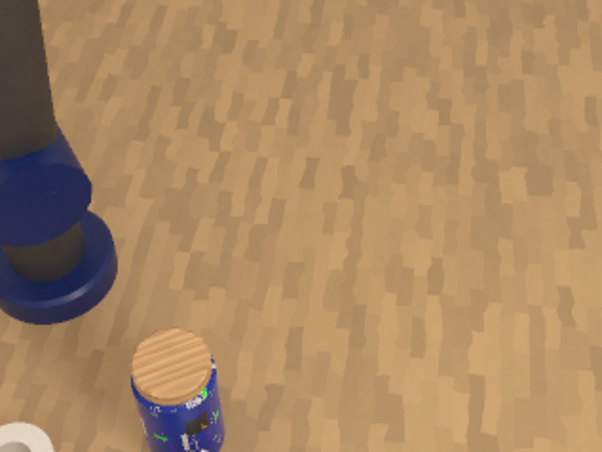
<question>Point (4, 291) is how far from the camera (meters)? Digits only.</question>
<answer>0.830</answer>
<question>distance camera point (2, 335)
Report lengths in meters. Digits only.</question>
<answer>0.844</answer>
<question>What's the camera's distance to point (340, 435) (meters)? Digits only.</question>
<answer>0.782</answer>
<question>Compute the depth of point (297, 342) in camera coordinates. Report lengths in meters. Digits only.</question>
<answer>0.837</answer>
